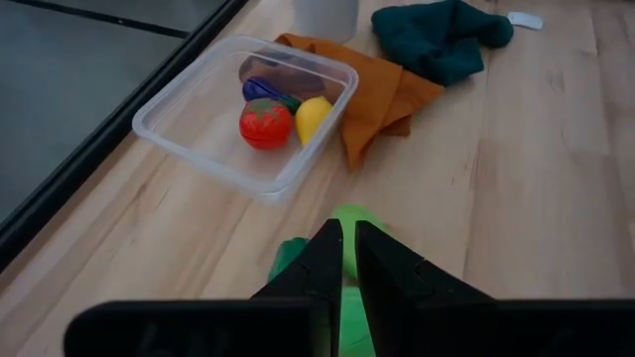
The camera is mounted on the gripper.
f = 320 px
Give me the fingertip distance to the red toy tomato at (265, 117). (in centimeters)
23
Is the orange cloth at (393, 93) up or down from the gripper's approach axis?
up
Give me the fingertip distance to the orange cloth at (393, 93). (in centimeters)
26
